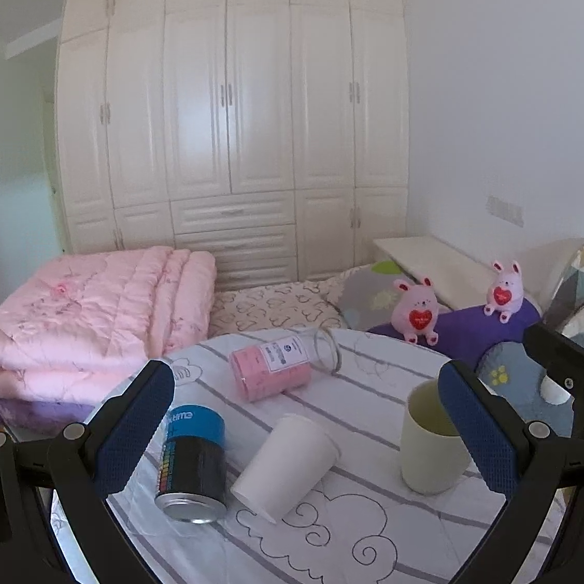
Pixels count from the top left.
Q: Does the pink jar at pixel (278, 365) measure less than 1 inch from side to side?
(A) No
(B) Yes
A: A
